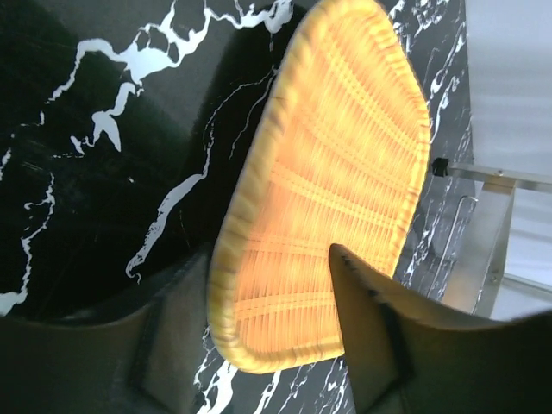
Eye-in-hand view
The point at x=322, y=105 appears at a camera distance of 170 mm.
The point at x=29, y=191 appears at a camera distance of 96 mm.
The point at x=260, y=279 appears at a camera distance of 163 mm.
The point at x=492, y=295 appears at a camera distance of 648 mm.
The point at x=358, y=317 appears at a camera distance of 103 mm.
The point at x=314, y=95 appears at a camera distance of 162 mm.
